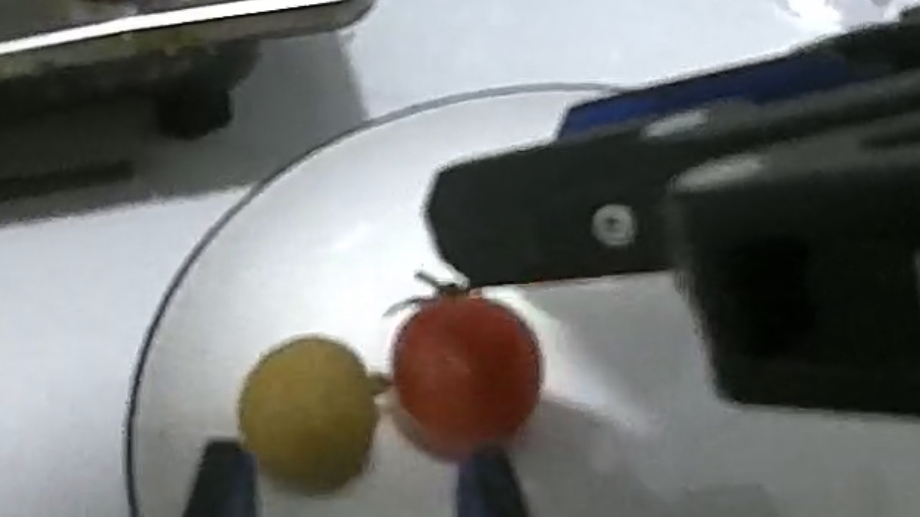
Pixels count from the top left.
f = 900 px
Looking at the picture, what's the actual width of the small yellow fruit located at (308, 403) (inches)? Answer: Around 0.9 in
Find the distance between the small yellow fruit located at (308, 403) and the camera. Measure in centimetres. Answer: Around 14.8 cm
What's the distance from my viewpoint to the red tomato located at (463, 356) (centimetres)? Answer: Around 15.3 cm
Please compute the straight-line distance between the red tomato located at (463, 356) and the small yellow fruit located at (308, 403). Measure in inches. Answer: Around 1.1 in
